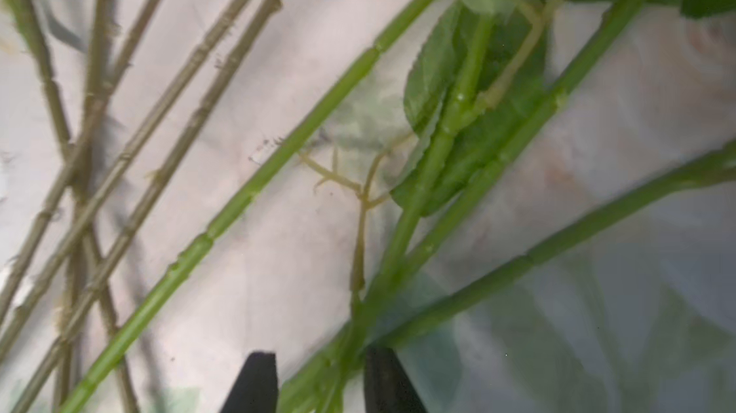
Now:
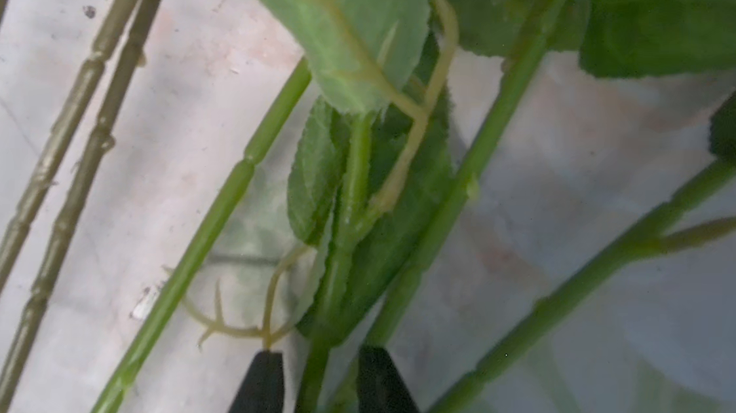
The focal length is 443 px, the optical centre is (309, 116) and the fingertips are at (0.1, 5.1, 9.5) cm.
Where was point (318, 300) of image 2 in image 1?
[418, 170]
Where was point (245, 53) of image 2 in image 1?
out of view
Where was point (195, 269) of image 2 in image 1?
[314, 129]
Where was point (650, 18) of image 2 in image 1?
out of view
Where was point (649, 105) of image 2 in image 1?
[715, 79]
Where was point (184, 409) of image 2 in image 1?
[278, 240]
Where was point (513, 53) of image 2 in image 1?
[615, 1]
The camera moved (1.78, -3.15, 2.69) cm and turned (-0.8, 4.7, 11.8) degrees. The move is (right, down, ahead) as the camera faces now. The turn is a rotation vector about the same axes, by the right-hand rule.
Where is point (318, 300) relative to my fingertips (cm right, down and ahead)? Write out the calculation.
In image 1: (418, 170)
Lens distortion: small
Without the rotation = (418, 170) rotated by (0.8, -4.7, -11.8) degrees = (388, 144)
Shift in y = 144 − 300 = -156 px
Pixels from centre = 144 − 116 = 28 px
Depth = (focal length × move down − pixels from centre × move ahead) / shift = (443 × (-3.15) − 28 × 2.69) / (-156) = (-1395.45 − 75.32) / (-156) = -1470.77 / (-156) = 9.4 cm
Right of the camera ≈ 0.2 cm
Down from the camera ≈ 3.7 cm
From the fingertips = (right, down, depth) − fingertips = (0.2, 3.7, 9.4) − (0.1, 5.1, 9.5) = (0.1, -1.4, -0.1) cm
Between the fingers? maybe
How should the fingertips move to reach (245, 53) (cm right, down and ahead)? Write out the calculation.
In image 1: out of view, so can't triangulate
Depth ≈ 11.5 cm
Right of the camera = (x − centre x) × depth / focal length = (245 − 309) × 11.5 / 443 = -1.7 cm
Down from the camera = (y − centre y) × depth / focal length = (53 − 116) × 11.5 / 443 = -1.6 cm
From the fingertips = (right, down, depth) − fingertips = (-1.7, -1.6, 11.5) − (0.1, 5.1, 9.5) = (-1.8, -6.7, 2.0) cm
Between the fingers? no
